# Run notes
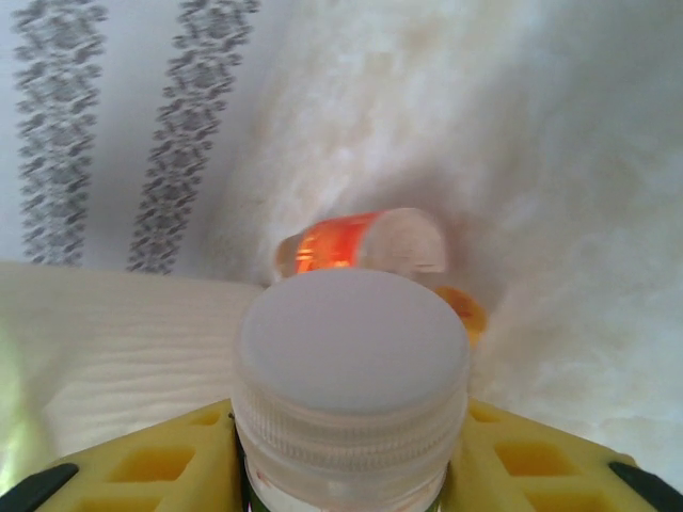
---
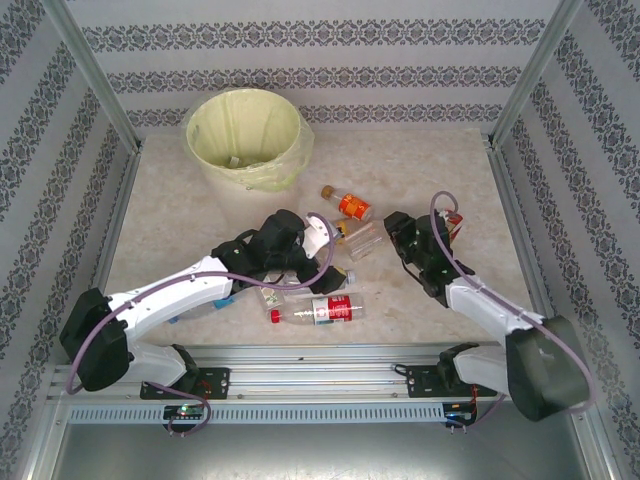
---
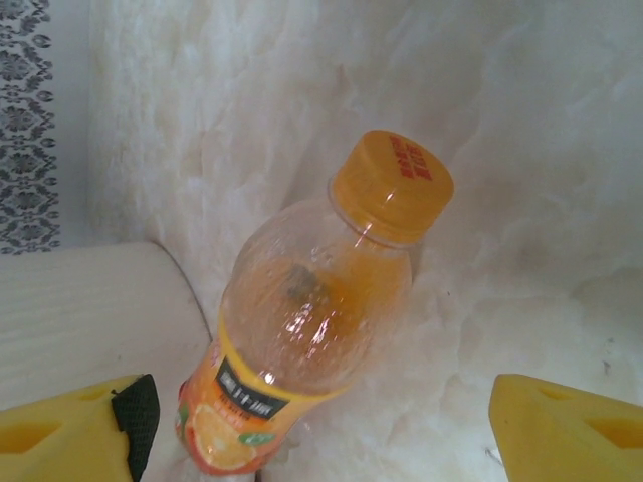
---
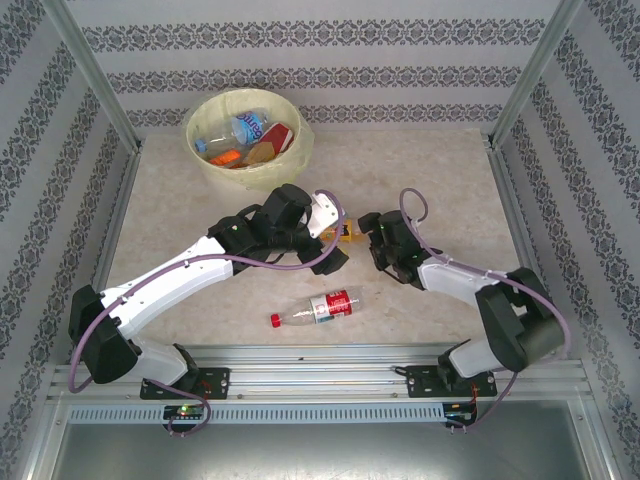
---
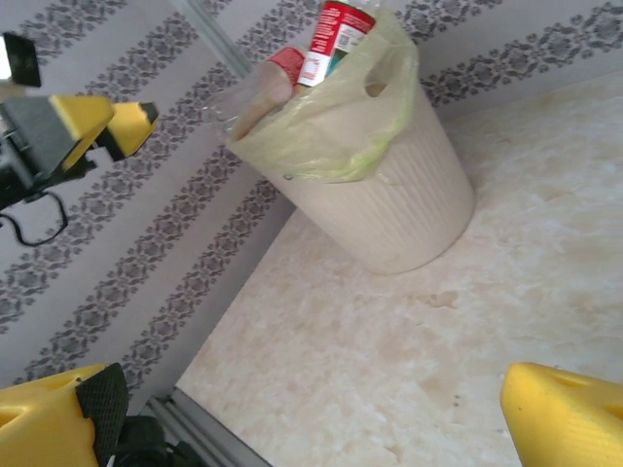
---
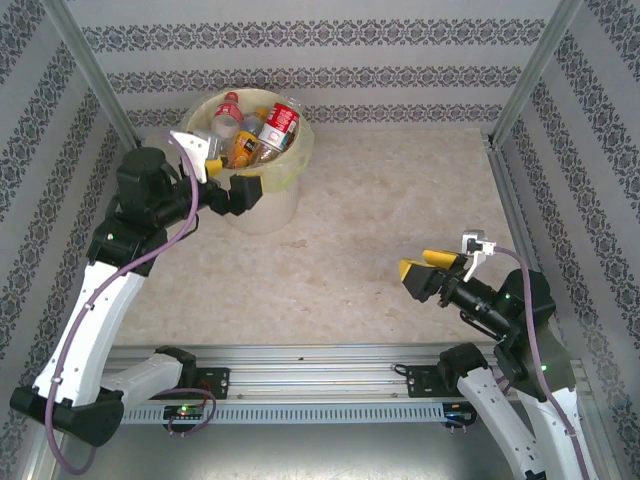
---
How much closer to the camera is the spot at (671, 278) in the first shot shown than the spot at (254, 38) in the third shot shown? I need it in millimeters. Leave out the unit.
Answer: 50
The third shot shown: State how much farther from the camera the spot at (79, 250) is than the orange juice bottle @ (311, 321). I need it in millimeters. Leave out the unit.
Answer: 196
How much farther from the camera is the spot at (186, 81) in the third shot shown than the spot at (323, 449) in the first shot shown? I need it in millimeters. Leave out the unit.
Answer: 202
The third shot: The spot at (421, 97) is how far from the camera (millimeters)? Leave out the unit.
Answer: 135
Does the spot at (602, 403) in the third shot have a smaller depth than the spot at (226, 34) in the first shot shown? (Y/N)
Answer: Y
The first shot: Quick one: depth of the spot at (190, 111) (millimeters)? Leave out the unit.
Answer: 497
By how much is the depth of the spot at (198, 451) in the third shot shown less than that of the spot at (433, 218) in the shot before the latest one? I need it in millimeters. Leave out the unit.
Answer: 315
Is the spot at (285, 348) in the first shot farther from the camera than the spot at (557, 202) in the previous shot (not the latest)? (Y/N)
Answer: N
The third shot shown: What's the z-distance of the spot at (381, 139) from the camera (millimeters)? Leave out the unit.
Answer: 107
